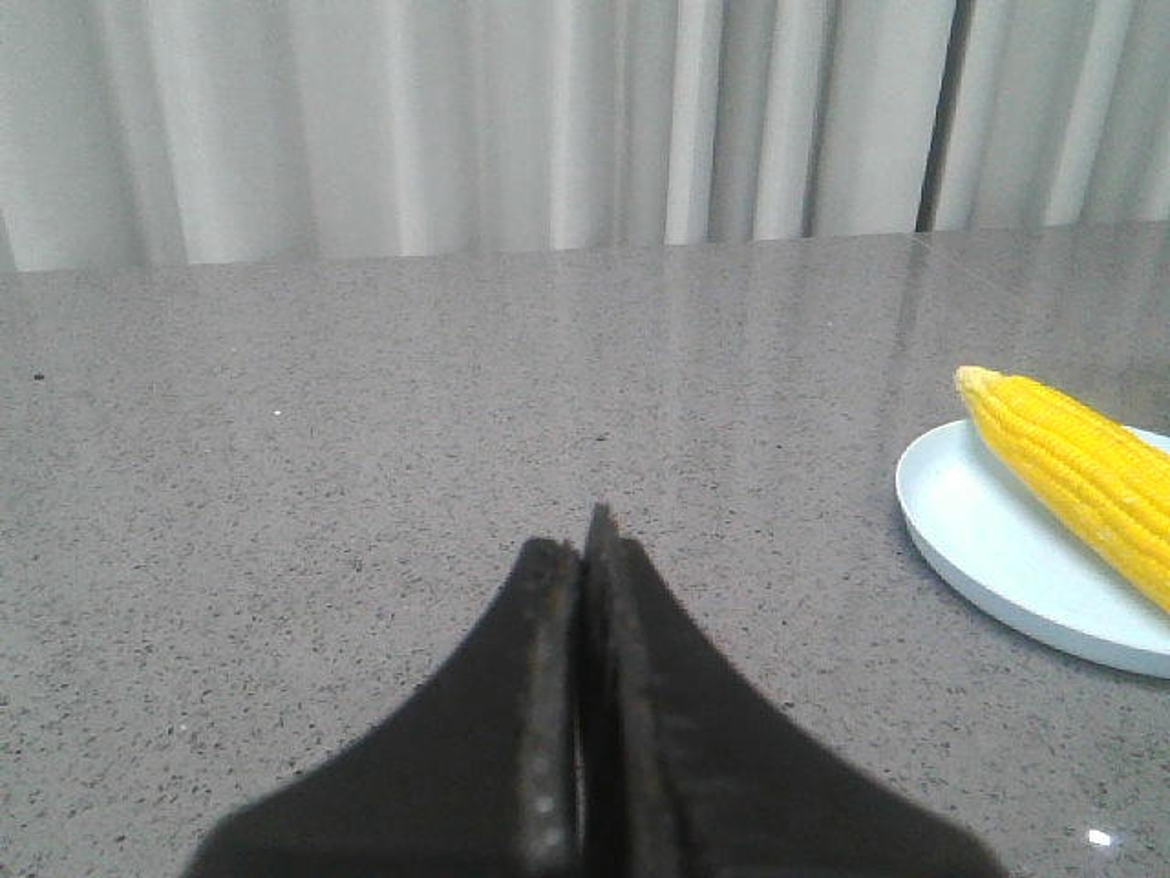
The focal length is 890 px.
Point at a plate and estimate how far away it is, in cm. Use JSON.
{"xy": [989, 538], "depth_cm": 41.4}
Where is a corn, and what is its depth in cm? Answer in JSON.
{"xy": [1103, 480], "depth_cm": 38.6}
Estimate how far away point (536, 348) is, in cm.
61.0
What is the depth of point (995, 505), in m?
0.437
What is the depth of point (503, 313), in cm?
66.4
